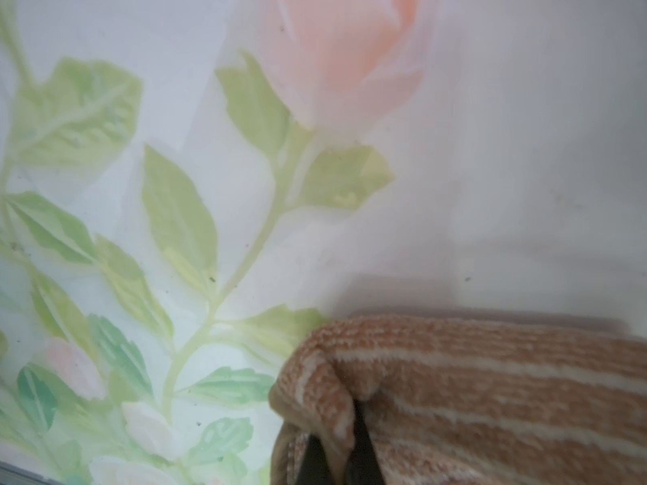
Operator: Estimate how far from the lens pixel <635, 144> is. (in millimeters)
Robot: 59
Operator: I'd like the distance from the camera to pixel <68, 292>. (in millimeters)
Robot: 125
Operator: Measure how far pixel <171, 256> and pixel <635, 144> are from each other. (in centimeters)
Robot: 13.7
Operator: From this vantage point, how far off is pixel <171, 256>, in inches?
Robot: 4.1
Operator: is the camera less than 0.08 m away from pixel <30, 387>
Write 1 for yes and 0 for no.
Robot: 0
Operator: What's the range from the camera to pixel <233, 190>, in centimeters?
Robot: 8.7
